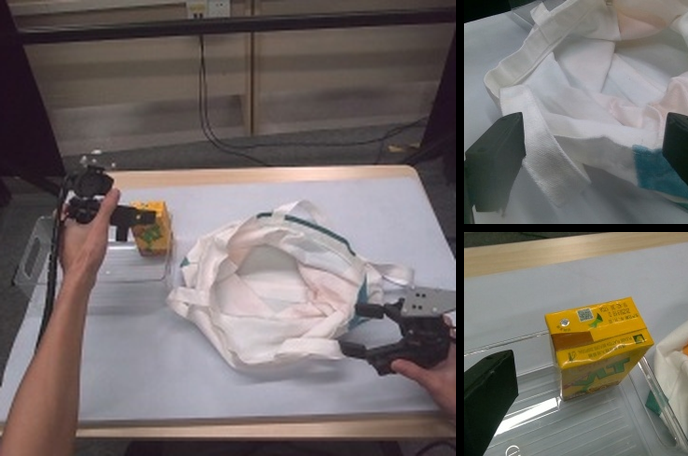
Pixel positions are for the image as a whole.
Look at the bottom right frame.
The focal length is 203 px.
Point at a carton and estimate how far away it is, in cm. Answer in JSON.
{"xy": [598, 346], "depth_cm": 13.2}
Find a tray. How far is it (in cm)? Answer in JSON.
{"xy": [587, 428], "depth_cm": 21.4}
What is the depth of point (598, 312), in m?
0.141
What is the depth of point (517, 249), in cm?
33.4
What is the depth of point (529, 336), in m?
0.249
